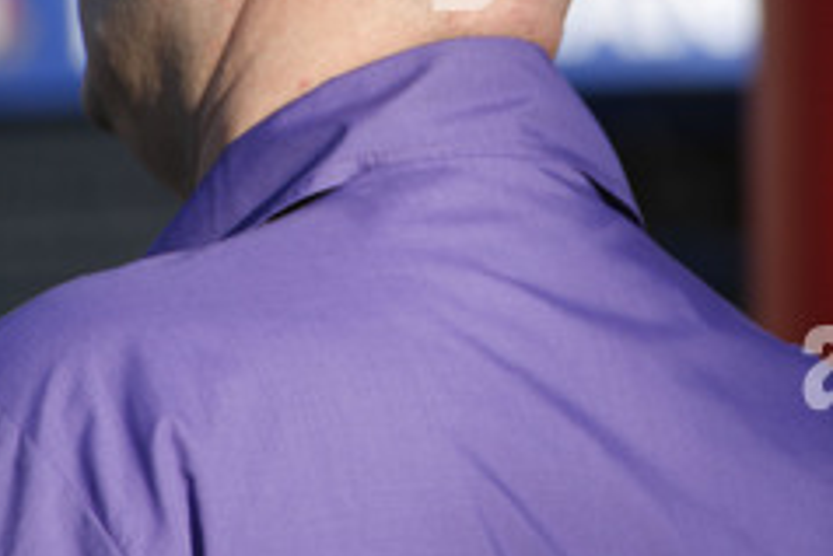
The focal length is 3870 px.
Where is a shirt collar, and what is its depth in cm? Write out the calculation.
Pixel: (400, 131)
Edges: (159, 239), (575, 92)
Span in pixels = √((575 - 159)² + (239 - 92)²) = 441 px
Actual span ≈ 18.5 cm
Distance from the camera = focal length × actual span / span in pixels = 3870 × 18.5 / 441 = 162.3 cm
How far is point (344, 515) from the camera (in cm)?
147.1
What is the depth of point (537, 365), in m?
1.53
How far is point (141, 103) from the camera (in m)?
1.75
